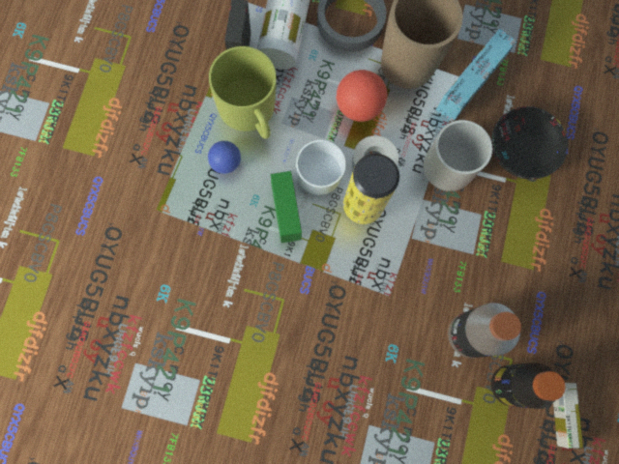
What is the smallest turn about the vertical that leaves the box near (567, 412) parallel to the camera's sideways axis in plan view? roughly 89 deg
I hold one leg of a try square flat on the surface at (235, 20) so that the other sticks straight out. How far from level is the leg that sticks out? roughly 90 deg
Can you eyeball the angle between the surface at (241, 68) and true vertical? roughly 2 deg
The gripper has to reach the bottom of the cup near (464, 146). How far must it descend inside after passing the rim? roughly 7.1 centimeters
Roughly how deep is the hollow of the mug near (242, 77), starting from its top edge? roughly 8.0 centimeters
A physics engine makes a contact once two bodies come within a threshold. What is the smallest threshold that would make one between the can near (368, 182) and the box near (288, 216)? roughly 6.2 centimeters
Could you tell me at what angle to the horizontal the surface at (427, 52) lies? roughly 90 deg
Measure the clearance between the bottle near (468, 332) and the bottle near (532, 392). roughly 2.4 centimeters
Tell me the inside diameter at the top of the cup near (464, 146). roughly 6.4 centimeters
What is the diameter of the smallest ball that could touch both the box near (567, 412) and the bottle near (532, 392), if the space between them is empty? roughly 2.6 centimeters
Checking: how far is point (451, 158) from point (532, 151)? roughly 11.3 centimeters
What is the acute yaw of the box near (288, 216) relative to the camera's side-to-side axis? roughly 80 deg
